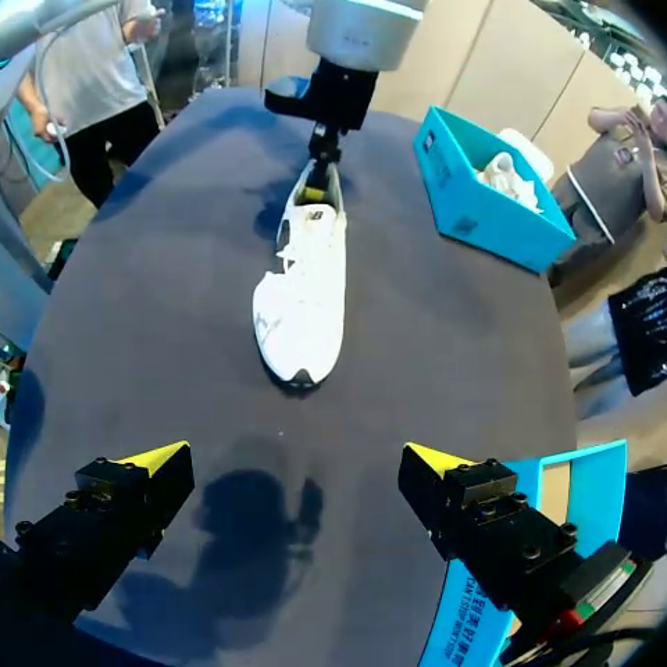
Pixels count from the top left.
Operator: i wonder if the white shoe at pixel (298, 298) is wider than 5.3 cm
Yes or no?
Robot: yes
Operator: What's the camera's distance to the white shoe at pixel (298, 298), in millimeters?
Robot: 303
